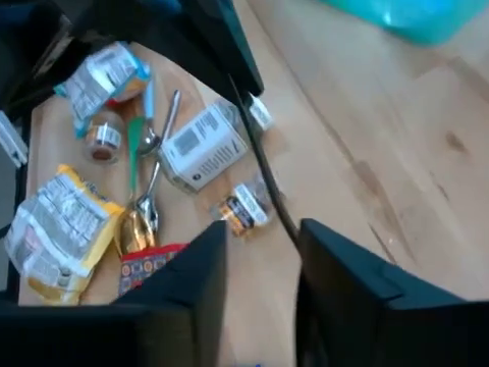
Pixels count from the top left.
**If the picture were flipped upside down, would the spoon at pixel (145, 204) be above the thin metal utensil handle at pixel (174, 105)?**
yes

**Would telling the robot to swing its gripper leftward in the camera frame send it away from it or toward it, with respect to the thin metal utensil handle at pixel (174, 105)?**
toward it

**In pixel coordinates with the origin at the top-left and y increasing downward, which has the larger y value: the spoon at pixel (145, 204) or the thin metal utensil handle at pixel (174, 105)?**
the spoon

